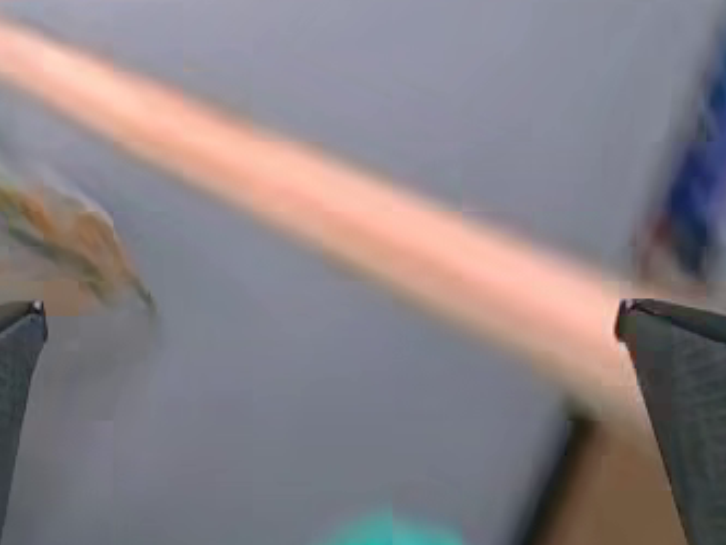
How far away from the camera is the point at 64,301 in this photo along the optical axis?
0.485 metres

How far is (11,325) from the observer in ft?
0.296

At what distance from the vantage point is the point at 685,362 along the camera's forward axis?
96 millimetres

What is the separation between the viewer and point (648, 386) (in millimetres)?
105

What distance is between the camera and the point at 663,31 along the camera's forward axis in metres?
0.876
